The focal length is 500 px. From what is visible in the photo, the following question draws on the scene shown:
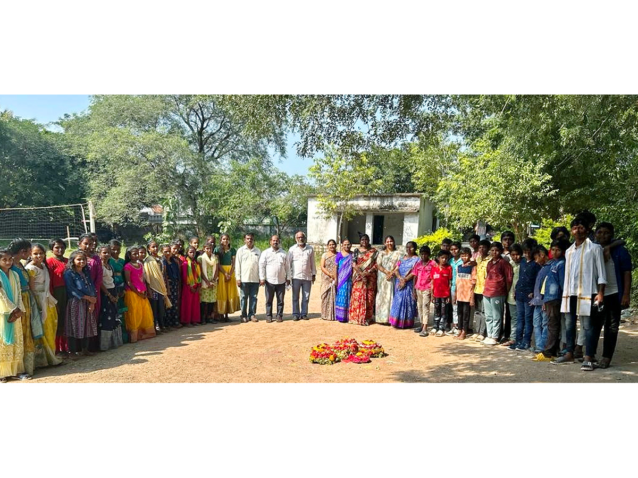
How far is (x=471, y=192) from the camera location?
7.35 meters

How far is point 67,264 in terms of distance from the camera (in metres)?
4.77

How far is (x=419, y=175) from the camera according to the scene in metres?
13.3

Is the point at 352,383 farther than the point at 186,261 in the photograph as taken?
No

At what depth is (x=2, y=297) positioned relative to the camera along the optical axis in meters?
3.94

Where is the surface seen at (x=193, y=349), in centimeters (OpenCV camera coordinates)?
(-132, 117, 527)

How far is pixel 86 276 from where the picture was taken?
488 cm

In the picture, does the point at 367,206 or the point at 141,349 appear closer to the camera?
the point at 141,349

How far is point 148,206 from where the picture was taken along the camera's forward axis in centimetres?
707

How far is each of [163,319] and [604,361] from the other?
15.6 feet

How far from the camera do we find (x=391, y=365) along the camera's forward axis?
4812mm

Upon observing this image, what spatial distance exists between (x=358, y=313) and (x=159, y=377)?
3.02 meters

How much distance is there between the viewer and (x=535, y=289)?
5.02m

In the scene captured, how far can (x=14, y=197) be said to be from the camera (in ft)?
19.0

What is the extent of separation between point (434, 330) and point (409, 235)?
4.00m

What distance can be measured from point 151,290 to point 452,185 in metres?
5.05

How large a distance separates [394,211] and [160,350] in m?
6.32

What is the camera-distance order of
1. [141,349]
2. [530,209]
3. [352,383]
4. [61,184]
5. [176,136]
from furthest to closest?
[176,136], [530,209], [61,184], [141,349], [352,383]

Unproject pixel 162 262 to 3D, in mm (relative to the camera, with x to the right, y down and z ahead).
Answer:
(-1918, 284, 6137)

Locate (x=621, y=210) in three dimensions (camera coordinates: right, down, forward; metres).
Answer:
(4.07, -0.38, 6.73)

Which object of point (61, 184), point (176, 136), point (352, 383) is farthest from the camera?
point (176, 136)

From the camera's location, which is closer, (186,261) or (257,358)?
(257,358)

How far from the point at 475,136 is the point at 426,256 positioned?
4827 millimetres
